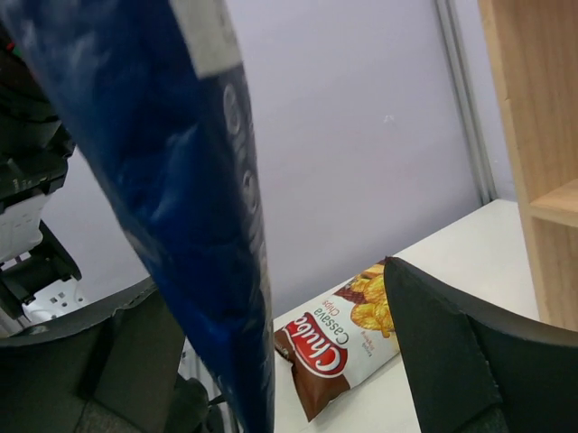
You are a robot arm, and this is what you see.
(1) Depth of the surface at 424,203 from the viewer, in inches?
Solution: 33.3 inches.
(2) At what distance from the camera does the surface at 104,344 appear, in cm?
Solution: 7.9 centimetres.
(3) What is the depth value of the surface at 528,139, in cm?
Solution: 33.5 centimetres.
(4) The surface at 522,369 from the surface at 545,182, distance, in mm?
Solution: 366 millimetres.
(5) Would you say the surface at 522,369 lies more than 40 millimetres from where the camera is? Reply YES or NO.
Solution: YES.
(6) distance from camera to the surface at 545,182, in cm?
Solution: 35.1 centimetres.
